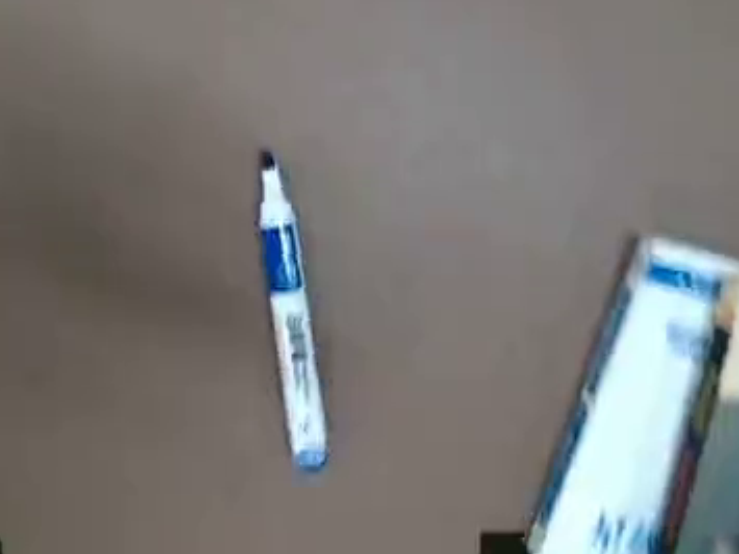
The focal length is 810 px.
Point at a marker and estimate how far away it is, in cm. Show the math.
Position in the image: (302, 405)
Endpoints: (266, 150), (312, 470)
Apparent span = sqrt((312 - 266)^2 + (470 - 150)^2) = 323 px
True span: about 13.6 cm
Depth = focal length * true span / apparent span = 810 * 13.6 / 323 = 34.1 cm
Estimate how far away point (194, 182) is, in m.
0.33
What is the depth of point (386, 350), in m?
0.35
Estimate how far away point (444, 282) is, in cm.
34.5
